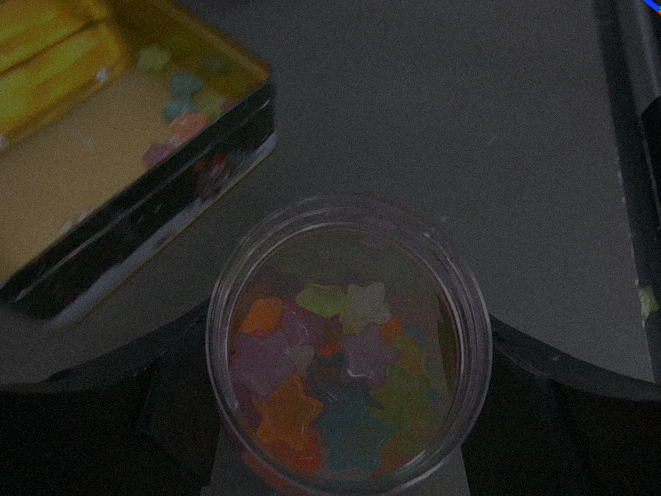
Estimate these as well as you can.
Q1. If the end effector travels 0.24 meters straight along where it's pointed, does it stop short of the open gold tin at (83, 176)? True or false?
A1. False

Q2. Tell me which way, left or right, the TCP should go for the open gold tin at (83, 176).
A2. Left

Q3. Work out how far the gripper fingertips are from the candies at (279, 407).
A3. 0.05 meters

